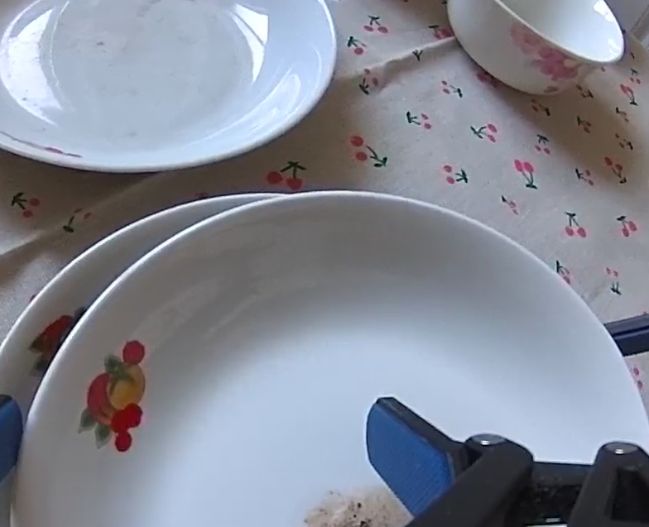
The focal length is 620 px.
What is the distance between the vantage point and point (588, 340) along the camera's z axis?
17.4cm

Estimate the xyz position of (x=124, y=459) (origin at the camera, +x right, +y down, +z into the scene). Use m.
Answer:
(-0.048, 0.049, 0.142)

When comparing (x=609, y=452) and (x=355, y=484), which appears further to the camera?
(x=355, y=484)

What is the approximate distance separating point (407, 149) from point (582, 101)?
0.493ft

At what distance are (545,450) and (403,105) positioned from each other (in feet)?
0.570

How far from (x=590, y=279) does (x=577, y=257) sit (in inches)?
0.47

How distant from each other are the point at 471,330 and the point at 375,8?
0.214 m

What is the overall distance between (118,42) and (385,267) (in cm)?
16.1

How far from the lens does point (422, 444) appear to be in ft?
0.401

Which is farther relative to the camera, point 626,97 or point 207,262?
point 626,97

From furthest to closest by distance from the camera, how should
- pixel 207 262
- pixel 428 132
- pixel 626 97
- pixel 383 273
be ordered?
pixel 626 97 → pixel 428 132 → pixel 383 273 → pixel 207 262

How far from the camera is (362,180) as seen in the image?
257 mm

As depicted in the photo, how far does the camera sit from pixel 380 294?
0.183 meters

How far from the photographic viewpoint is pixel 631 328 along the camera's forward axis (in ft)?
0.591

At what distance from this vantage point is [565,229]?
0.281 metres

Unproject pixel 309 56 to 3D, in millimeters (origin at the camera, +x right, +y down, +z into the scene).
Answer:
(-4, -86, 249)

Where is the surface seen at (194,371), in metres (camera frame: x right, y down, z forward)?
(-0.034, 0.029, 0.159)

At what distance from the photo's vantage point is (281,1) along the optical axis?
27.0 centimetres

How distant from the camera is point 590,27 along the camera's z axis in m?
0.321

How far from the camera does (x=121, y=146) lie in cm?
22.2

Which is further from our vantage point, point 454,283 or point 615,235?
point 615,235

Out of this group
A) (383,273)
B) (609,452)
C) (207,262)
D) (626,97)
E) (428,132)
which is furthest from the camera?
(626,97)

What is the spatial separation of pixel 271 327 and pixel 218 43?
159 millimetres
